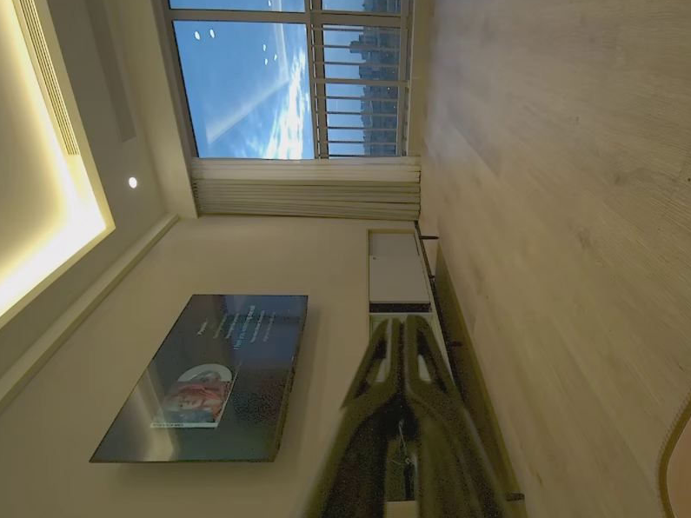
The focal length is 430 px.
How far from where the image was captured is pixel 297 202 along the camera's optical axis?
4.125m

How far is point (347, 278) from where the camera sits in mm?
3179

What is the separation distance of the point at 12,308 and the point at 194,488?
5.913ft

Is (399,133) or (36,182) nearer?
(36,182)

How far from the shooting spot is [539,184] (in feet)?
4.038

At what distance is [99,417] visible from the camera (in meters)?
2.213

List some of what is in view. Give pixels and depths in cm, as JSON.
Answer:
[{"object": "low cabinet", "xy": [396, 270], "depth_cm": 248.8}, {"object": "dark screen", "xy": [209, 375], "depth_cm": 223.4}]

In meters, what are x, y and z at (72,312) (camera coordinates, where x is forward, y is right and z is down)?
(3.044, -1.768, 0.353)

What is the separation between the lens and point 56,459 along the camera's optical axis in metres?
2.015

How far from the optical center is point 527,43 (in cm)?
132.1

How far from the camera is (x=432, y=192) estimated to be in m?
3.321

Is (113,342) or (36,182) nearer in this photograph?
(113,342)

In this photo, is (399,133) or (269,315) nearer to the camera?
(269,315)

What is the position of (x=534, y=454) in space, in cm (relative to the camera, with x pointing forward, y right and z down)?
(127.4, 58.6, 61.0)

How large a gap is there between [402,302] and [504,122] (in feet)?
3.341

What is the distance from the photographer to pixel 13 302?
2891 mm

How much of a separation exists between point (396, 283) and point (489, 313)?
66.7cm

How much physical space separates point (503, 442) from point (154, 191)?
12.174ft
